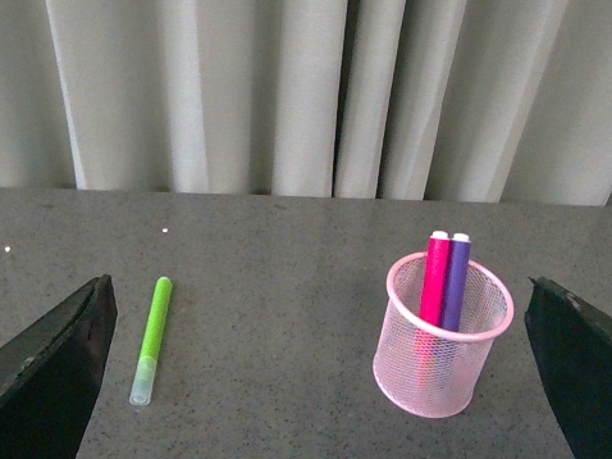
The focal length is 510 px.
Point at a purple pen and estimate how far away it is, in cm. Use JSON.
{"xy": [459, 250], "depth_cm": 36.2}
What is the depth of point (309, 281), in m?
0.529
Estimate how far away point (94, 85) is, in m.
0.585
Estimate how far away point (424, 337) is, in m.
0.354
